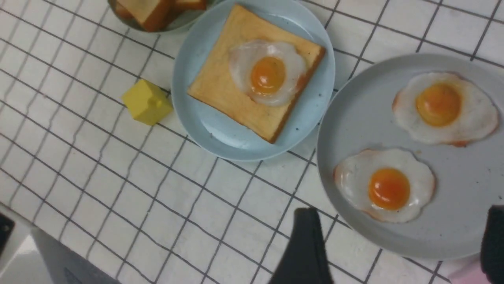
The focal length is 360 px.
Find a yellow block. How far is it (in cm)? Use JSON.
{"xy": [147, 101], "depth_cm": 40.7}
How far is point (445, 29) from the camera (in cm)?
35.3
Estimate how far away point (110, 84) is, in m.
0.471
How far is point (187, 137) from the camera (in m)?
0.423
